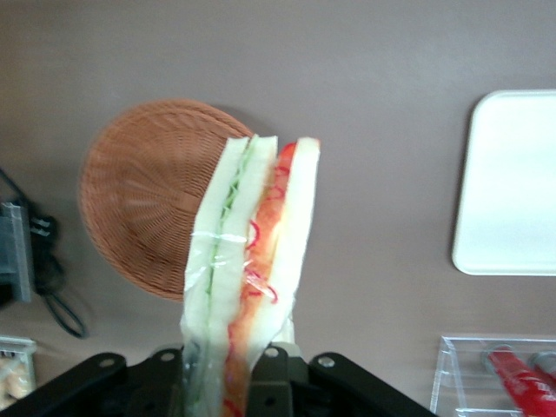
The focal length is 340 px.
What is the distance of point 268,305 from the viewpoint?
0.125 metres

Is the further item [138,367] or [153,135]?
[153,135]

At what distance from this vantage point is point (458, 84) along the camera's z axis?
0.448 m

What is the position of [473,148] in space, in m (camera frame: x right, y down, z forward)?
(0.269, -0.090, 0.466)

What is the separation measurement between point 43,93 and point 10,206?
0.172 meters

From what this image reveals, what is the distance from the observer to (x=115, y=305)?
22.95 inches

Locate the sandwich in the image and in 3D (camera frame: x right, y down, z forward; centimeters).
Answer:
(252, 252), at (-1.1, 1.6, 13.4)

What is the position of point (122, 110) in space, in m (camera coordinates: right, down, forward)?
(-0.231, -0.150, 0.489)

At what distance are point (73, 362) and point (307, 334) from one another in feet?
1.447

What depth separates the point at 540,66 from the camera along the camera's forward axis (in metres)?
0.436

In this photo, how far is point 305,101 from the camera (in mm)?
468

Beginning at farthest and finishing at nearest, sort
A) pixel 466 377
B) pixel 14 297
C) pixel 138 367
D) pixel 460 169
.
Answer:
pixel 466 377, pixel 14 297, pixel 460 169, pixel 138 367

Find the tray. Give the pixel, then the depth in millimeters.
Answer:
(513, 182), 476 millimeters

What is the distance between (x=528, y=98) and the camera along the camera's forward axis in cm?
44.5

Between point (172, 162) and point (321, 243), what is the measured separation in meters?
0.255

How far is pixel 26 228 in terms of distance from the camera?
50.5 centimetres

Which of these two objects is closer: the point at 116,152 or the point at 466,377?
the point at 116,152

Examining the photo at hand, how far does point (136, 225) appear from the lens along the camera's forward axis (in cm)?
52.6

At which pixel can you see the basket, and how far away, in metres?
(131,190), 0.512 metres

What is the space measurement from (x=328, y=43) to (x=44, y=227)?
511 mm
